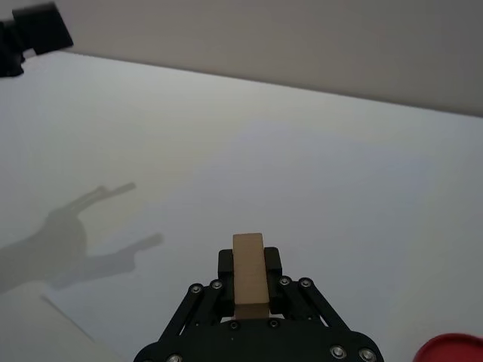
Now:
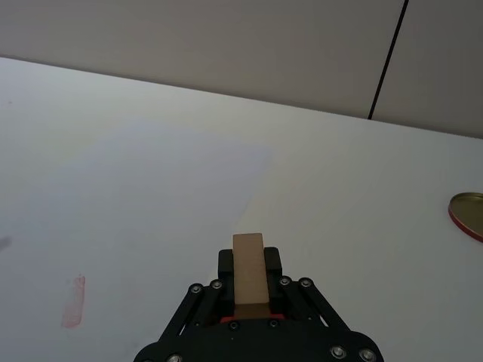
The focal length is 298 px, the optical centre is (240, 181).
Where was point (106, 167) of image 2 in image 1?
[237, 169]
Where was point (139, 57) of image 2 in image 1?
[257, 57]
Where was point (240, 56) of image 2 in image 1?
[374, 53]
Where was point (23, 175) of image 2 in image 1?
[159, 171]
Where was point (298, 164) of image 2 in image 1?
[458, 178]
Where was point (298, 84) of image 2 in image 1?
[444, 85]
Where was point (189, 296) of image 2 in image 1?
on the gripper
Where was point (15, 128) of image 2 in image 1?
[145, 126]
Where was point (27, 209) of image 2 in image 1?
[167, 206]
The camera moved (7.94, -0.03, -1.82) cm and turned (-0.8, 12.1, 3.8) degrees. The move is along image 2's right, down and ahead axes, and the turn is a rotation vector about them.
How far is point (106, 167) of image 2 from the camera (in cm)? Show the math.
In image 1: (237, 169)
Lens distortion: small
Without the rotation = (237, 169) rotated by (0.8, -12.1, -3.8) degrees = (172, 167)
Parallax in x = 172 - 106 = 66 px
Pixels from centre = 172 - 240 = -68 px
Depth = (focal length × move right - pixels from centre × move ahead) / parallax = (298 × 7.94 - (-68) × (-1.82)) / 66 = (2366.12 - 123.76) / 66 = 2242.36 / 66 = 34.0 cm
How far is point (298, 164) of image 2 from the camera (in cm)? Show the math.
In image 1: (458, 178)
Lens distortion: small
Without the rotation = (458, 178) rotated by (0.8, -12.1, -3.8) degrees = (373, 164)
Parallax in x = 373 - 298 = 75 px
Pixels from centre = 373 - 240 = 133 px
Depth = (focal length × move right - pixels from centre × move ahead) / parallax = (298 × 7.94 - 133 × (-1.82)) / 75 = (2366.12 - (-242.06)) / 75 = 2608.18 / 75 = 34.8 cm
